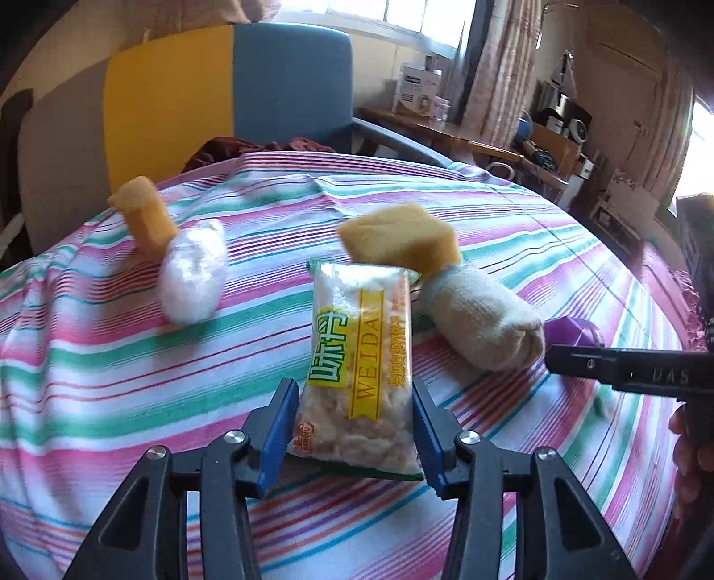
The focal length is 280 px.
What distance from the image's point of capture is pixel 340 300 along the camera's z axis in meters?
0.116

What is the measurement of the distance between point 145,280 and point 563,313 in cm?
35.0

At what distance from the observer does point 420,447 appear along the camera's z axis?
86 millimetres

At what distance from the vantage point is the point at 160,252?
154 millimetres

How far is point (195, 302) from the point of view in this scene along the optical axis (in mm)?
131

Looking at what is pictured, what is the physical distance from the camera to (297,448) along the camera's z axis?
0.308 ft

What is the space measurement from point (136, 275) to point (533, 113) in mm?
2383

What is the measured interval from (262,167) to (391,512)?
333 mm

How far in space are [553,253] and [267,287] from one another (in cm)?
34.3

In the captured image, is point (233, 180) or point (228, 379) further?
point (233, 180)

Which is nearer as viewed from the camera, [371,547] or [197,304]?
[371,547]

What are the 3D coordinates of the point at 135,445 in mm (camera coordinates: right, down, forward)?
(-101, 63, 87)

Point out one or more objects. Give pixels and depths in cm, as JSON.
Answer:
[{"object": "snack packet", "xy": [359, 370], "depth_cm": 10.2}]

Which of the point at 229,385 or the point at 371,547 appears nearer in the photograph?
the point at 371,547

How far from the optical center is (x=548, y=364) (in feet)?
0.456

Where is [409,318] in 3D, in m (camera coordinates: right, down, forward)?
(0.025, 0.003, 0.114)

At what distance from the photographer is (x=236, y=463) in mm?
65

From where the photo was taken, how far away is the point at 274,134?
62.4 cm
